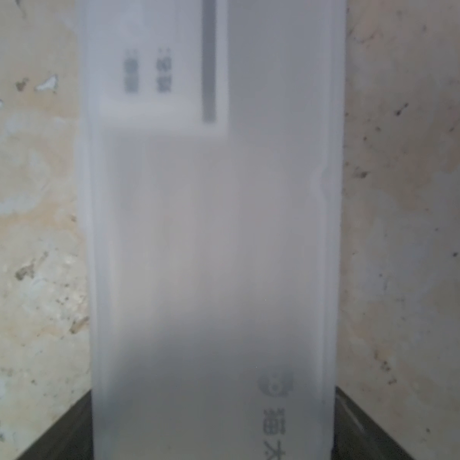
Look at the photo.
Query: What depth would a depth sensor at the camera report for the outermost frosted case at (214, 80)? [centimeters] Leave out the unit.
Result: 8.5
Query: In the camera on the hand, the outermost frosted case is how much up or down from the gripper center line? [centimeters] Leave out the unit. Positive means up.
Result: 9.5
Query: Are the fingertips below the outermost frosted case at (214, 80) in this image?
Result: yes
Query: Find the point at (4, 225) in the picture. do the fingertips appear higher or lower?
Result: lower
